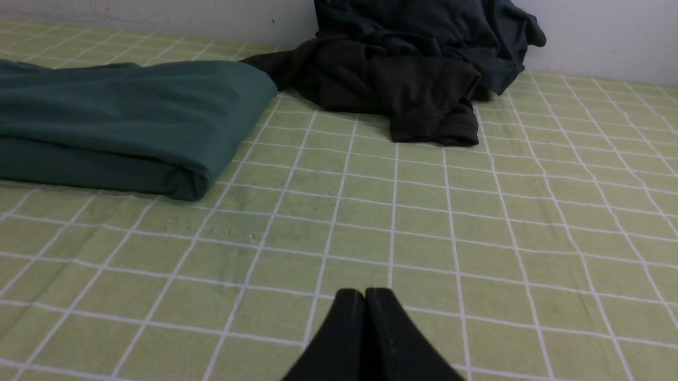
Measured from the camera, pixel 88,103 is 41.3 centimeters away.
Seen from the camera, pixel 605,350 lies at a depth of 29.9 centimeters.
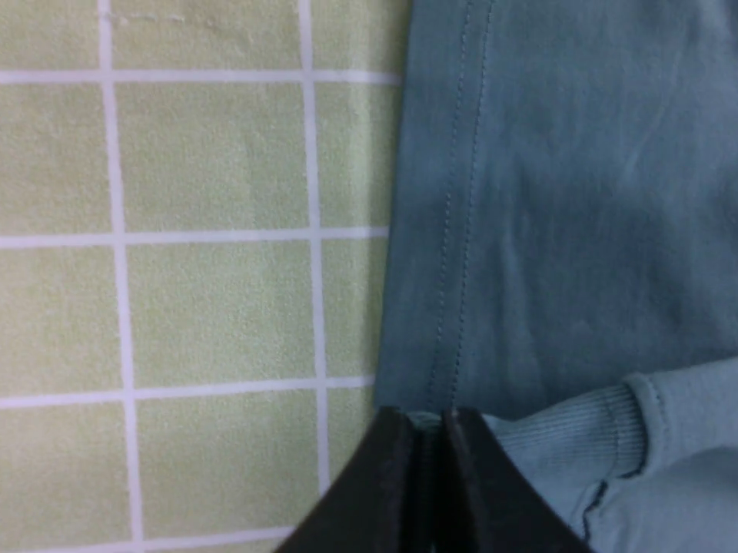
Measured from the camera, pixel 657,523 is 18.4 centimeters away.
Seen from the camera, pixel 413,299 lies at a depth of 18.7 centimeters.
